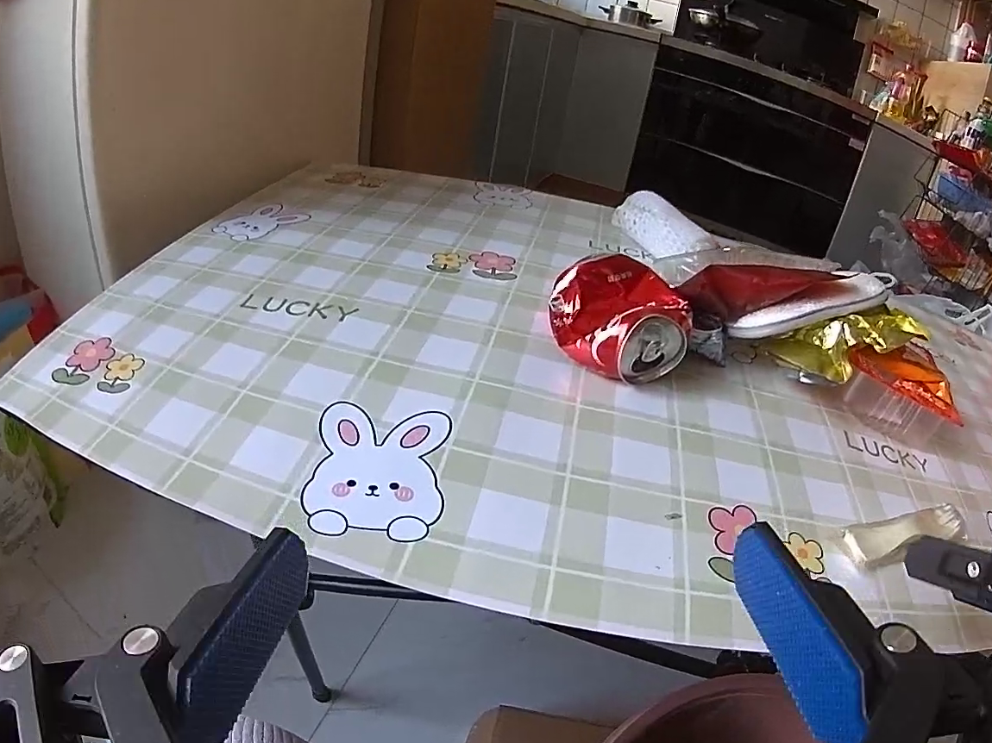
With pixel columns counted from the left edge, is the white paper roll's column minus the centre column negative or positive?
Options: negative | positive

positive

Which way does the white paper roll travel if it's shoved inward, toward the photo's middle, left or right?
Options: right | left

left

